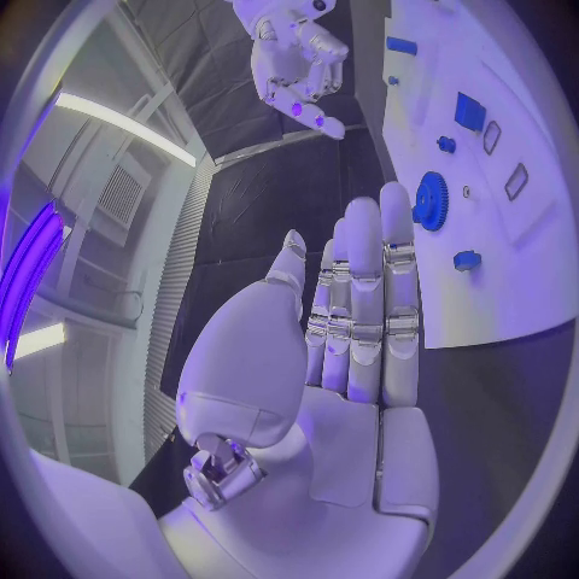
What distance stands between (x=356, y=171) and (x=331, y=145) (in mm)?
277

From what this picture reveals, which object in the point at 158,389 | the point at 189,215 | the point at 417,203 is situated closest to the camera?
the point at 417,203

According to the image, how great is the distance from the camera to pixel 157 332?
1072mm

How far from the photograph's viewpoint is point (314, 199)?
82.2 centimetres

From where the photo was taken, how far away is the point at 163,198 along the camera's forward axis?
4.838 ft

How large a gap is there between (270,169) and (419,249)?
3.443ft

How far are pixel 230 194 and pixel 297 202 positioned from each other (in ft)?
1.77

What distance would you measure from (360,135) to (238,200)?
35.12 inches

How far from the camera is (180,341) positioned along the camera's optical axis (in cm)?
91.9

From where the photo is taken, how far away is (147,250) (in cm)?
135.9

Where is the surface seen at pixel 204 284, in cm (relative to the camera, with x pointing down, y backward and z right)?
(-4.2, -95.3, -56.1)

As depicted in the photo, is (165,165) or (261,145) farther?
(165,165)

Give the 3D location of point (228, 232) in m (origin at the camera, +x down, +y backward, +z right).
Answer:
(-0.309, -0.972, -0.408)

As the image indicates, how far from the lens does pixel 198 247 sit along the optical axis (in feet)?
3.46

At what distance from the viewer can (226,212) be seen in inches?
40.30

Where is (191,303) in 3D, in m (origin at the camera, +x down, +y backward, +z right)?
(0.060, -0.961, -0.672)

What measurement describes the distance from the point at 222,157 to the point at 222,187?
0.40 m

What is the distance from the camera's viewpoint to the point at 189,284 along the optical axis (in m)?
1.01

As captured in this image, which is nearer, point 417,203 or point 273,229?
point 417,203

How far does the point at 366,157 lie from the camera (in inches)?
30.96

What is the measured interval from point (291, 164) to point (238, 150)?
1.803 feet

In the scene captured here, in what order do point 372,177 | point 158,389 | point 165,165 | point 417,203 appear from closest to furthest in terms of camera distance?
1. point 417,203
2. point 372,177
3. point 158,389
4. point 165,165

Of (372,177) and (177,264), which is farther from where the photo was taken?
(177,264)
